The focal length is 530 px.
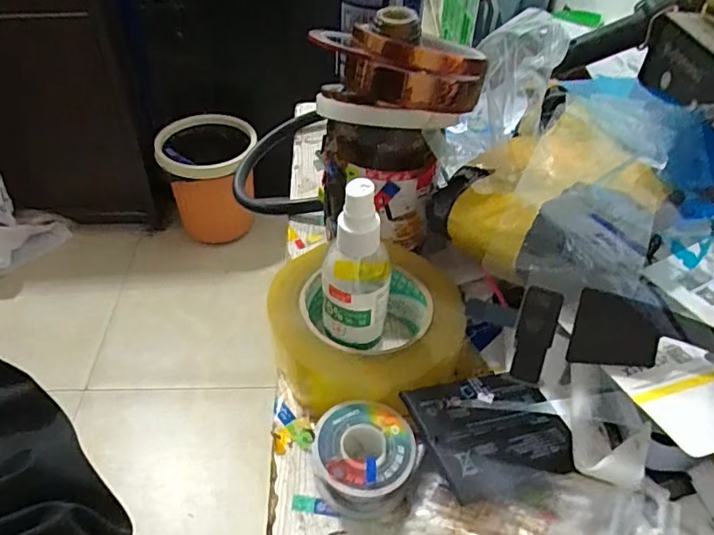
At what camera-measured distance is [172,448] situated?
108.8cm

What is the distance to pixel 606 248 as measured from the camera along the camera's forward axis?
0.955ft

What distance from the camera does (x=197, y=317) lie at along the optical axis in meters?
1.372

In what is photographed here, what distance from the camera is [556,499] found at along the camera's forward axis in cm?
27.0

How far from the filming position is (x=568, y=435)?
29.5 cm

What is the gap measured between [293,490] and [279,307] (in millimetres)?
111

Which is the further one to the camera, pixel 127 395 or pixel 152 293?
pixel 152 293

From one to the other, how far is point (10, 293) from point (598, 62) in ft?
4.739

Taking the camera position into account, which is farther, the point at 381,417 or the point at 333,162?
the point at 333,162

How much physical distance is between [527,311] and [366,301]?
84 mm

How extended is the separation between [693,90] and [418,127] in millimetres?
275

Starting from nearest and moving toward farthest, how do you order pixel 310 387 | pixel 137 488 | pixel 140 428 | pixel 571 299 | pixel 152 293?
pixel 571 299, pixel 310 387, pixel 137 488, pixel 140 428, pixel 152 293

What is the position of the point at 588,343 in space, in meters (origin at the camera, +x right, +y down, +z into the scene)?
(0.113, 0.037, 0.268)

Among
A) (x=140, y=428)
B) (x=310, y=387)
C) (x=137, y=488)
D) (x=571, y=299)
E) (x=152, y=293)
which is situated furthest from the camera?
(x=152, y=293)

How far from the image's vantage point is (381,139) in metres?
0.347

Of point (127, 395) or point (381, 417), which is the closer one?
point (381, 417)

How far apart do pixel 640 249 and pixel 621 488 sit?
0.122 meters

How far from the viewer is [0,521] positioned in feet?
0.709

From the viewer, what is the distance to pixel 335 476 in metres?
0.271

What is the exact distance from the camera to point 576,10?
5.440ft

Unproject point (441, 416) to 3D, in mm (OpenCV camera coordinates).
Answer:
(45, 79, 286)

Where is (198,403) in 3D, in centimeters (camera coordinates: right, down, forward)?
(-35.6, 30.6, 116.8)

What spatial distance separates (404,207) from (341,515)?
7.89 inches
